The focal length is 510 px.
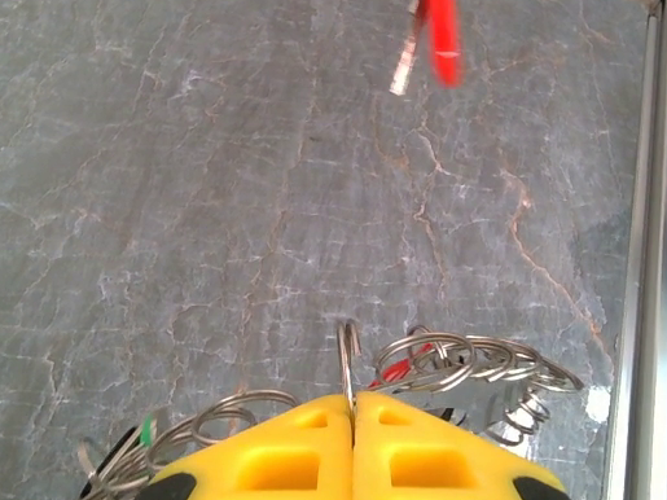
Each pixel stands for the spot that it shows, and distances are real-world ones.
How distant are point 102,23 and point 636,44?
0.482m

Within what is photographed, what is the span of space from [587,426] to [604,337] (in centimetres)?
5.9

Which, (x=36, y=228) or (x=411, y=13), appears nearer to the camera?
(x=36, y=228)

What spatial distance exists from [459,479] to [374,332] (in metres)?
0.219

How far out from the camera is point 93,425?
0.246 meters

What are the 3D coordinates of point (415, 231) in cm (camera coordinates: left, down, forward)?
(-5.3, -1.2, 32.8)

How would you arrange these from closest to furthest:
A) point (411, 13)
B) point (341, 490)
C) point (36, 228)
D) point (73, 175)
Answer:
point (341, 490) → point (36, 228) → point (73, 175) → point (411, 13)

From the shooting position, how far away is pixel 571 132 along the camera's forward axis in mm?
399

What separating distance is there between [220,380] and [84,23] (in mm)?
297

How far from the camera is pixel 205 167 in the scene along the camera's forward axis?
331 millimetres

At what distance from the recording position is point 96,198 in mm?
307

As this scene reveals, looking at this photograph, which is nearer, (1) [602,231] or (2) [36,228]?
(2) [36,228]

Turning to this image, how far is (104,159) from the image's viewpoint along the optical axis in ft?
1.057

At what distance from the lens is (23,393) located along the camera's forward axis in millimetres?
248

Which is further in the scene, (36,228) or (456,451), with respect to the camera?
(36,228)

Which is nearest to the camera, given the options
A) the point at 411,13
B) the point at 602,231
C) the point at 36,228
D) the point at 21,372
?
the point at 21,372

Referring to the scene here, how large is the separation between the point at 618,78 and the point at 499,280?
0.871 feet

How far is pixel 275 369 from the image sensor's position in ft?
0.889

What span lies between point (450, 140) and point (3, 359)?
30.8cm

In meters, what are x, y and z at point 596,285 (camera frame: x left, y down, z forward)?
(-0.171, 0.023, 0.327)

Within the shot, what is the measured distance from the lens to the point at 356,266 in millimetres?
309

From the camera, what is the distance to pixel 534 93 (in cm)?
41.7

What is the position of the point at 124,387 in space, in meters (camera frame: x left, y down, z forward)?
(0.103, 0.068, 0.256)
